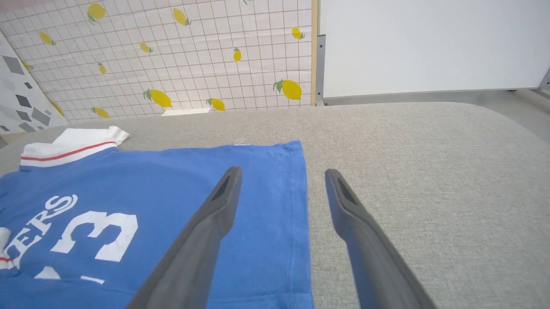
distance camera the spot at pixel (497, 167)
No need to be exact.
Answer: 245 mm
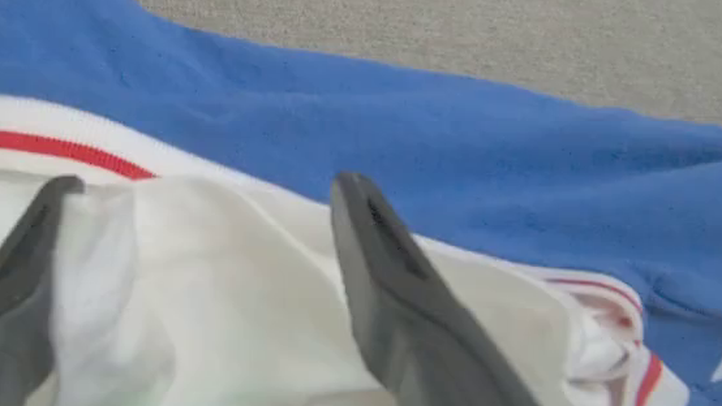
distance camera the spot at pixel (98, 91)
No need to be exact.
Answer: 153 mm
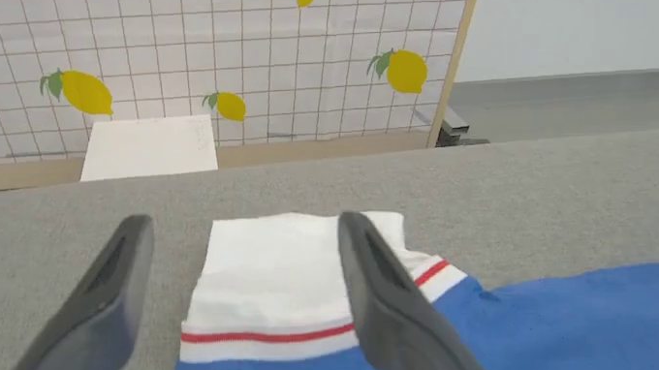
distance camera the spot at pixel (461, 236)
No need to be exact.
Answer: 337 mm
